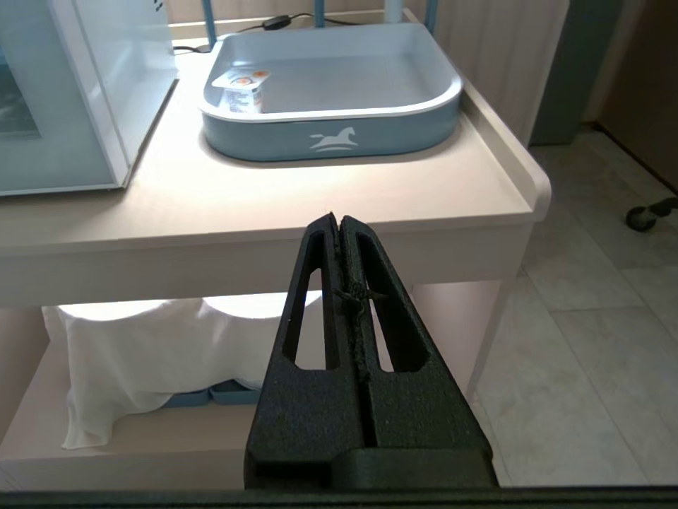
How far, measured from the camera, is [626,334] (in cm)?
148.0

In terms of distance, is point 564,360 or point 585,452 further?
point 564,360

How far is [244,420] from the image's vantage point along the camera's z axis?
0.824 metres

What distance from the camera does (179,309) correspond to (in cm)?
71.2

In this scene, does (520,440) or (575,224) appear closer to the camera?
(520,440)

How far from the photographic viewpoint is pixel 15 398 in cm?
82.3

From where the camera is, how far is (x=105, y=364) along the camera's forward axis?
2.416 ft

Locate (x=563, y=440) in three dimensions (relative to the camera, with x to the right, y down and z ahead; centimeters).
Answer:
(58.4, 48.5, 124.2)

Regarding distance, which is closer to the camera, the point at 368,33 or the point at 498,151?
the point at 498,151

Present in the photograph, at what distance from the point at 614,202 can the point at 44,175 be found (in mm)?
2006

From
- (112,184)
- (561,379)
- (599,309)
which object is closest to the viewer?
(112,184)

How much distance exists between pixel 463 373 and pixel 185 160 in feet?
1.645

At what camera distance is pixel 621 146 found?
7.347 ft

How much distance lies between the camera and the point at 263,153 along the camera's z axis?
0.546 metres

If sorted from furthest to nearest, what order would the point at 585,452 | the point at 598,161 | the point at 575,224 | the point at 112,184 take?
the point at 598,161 > the point at 575,224 > the point at 585,452 > the point at 112,184

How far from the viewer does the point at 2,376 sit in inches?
31.06

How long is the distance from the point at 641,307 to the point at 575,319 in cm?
23.4

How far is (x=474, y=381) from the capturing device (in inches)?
26.89

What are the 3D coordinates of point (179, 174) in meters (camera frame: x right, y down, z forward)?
(-0.191, -0.095, 0.531)

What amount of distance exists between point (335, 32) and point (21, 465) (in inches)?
37.42

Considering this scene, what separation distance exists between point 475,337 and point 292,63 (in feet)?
1.759

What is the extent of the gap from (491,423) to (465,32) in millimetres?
972

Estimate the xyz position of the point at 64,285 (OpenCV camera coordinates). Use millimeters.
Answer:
(-306, 34, 483)
